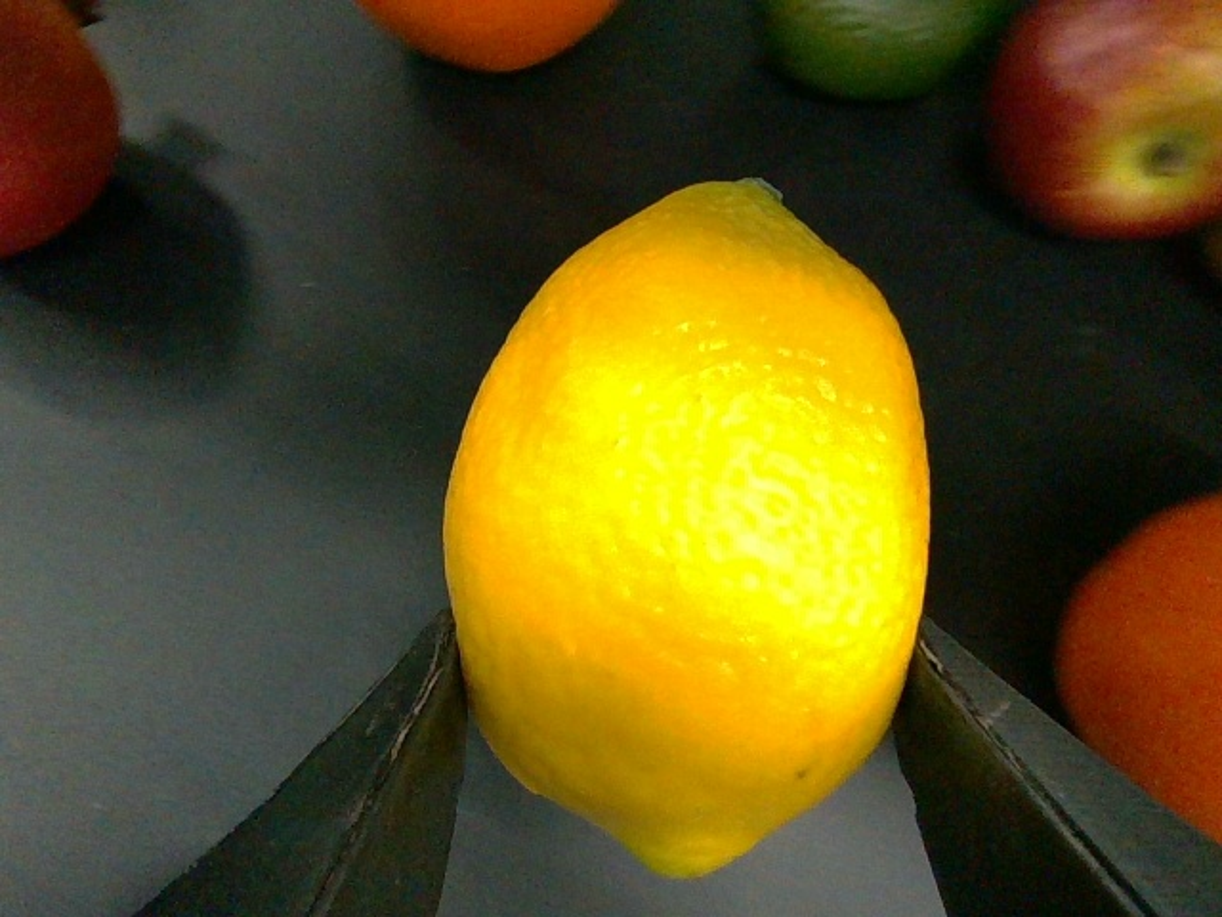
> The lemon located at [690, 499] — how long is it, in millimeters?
Approx. 85 mm
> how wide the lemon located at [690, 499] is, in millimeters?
Approx. 55 mm
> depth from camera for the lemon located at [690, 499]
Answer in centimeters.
Approx. 7.3 cm
